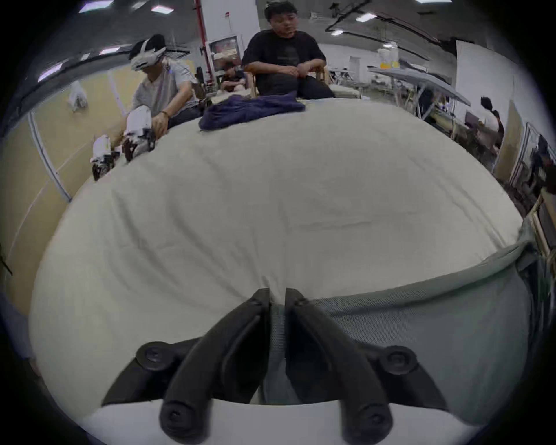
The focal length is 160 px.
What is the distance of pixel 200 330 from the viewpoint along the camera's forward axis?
94mm

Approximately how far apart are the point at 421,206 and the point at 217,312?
243 millimetres

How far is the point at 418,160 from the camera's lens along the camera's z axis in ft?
0.749

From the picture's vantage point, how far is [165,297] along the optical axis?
0.363ft

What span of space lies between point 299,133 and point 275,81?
802mm

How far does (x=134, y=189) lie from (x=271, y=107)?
448 millimetres

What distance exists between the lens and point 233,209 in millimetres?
173

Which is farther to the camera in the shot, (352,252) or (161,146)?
(161,146)

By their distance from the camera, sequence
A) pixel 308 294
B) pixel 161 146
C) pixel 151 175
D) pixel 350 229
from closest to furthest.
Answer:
pixel 308 294 → pixel 350 229 → pixel 151 175 → pixel 161 146

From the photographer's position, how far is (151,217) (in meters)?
0.182

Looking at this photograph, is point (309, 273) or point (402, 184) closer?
point (309, 273)

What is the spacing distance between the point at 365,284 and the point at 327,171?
0.153 m

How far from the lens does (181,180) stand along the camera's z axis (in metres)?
0.235

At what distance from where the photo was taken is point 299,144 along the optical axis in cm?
27.2

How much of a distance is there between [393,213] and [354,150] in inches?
5.92

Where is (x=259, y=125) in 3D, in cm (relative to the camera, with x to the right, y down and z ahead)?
(-5.0, -25.7, 38.3)

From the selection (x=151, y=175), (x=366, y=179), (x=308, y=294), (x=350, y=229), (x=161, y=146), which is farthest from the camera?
(x=161, y=146)

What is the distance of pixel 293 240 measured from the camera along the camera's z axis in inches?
5.54

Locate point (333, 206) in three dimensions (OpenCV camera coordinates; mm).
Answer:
(57, -17, 163)

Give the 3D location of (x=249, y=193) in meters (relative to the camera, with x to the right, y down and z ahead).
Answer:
(-0.034, -0.035, 0.189)

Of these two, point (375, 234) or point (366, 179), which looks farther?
point (366, 179)

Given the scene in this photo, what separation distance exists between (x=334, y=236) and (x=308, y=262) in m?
0.034

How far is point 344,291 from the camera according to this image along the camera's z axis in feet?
0.349
